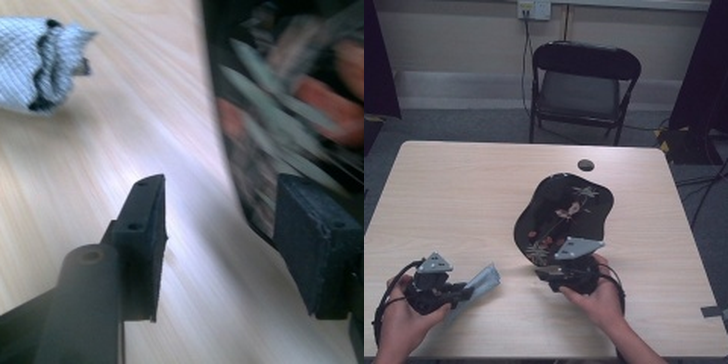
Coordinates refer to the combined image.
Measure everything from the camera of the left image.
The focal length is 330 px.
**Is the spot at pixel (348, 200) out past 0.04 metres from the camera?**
Yes.

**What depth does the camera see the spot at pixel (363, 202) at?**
That's 0.080 metres.

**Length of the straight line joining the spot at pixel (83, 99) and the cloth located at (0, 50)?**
Approximately 0.060 metres.

